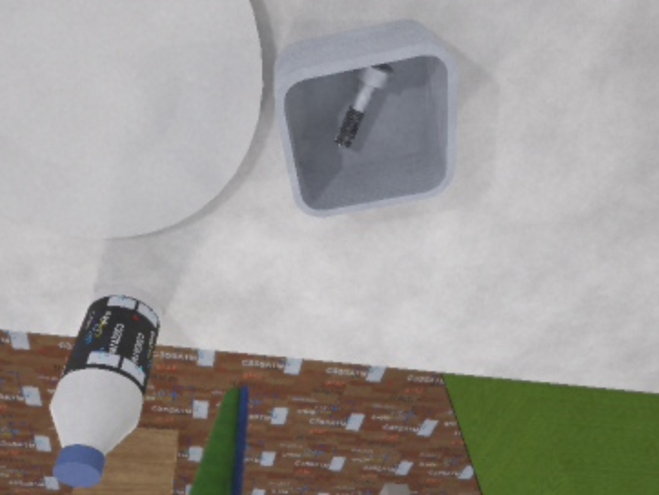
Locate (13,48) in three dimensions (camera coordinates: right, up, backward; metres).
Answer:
(-0.191, 0.119, -0.310)

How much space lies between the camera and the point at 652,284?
0.481 meters

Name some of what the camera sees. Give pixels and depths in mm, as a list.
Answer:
- plate (50, 33): 308 mm
- bolt (363, 99): 335 mm
- bin (386, 135): 369 mm
- bottle (104, 381): 341 mm

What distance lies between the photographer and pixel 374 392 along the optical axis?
6.537 feet

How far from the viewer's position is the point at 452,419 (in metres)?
2.141

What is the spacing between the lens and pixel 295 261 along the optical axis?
427mm

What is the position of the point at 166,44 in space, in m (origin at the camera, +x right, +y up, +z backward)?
(-0.100, 0.122, -0.319)

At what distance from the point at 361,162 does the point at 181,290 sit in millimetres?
186

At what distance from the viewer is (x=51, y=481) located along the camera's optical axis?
217.5 centimetres

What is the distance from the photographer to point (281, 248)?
41.8cm

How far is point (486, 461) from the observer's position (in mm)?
1463

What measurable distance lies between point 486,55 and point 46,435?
2.252 metres

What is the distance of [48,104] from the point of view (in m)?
0.330
